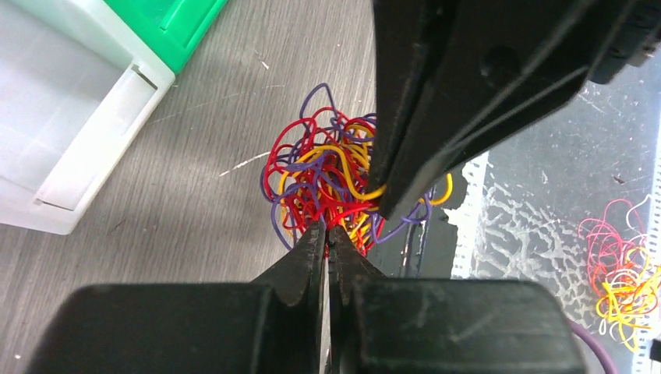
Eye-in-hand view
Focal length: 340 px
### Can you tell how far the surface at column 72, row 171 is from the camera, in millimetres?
About 190 mm from the camera.

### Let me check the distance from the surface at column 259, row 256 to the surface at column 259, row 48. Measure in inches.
They're about 6.7 in apart.

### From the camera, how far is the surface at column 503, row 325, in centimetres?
Estimated at 3.2 cm.

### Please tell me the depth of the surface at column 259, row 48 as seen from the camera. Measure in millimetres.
It's about 276 mm away.

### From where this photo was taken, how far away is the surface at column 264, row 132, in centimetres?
Its depth is about 27.7 cm.

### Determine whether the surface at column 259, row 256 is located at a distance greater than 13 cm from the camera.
yes

